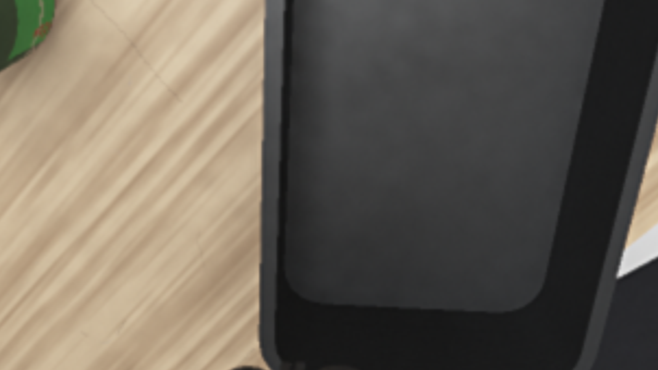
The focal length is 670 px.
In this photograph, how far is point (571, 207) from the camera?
9.98 inches

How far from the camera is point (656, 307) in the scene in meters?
0.61

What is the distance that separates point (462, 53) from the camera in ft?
0.79

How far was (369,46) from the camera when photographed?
0.786 feet

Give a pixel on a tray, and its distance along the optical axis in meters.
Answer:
(458, 129), 0.253 meters

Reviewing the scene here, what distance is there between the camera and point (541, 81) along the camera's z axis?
24.4 cm

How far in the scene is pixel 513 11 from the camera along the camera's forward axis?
0.23 meters
